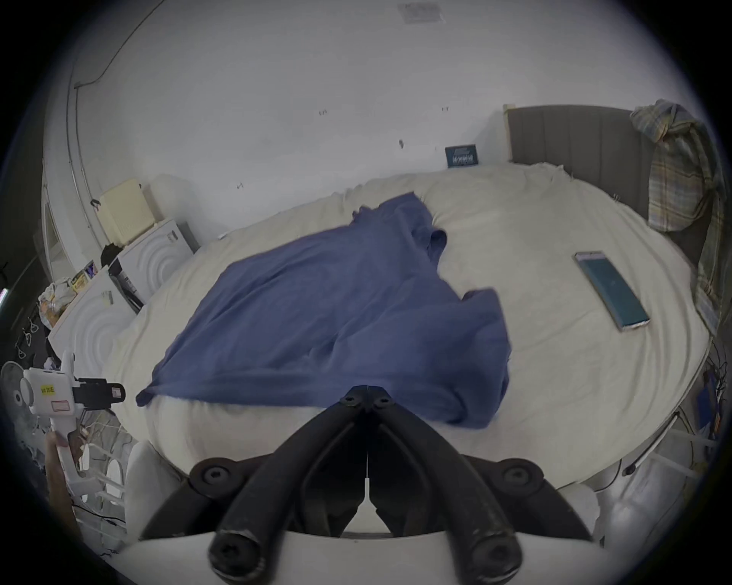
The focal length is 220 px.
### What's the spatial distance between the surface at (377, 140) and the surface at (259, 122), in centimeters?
Roughly 67.0 cm.

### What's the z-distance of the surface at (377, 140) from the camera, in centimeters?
Somewhere near 93.4 cm.

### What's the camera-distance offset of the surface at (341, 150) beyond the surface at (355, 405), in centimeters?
The surface at (341, 150) sits 88.7 cm further back.

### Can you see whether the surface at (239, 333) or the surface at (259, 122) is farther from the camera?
The surface at (259, 122) lies farther out.

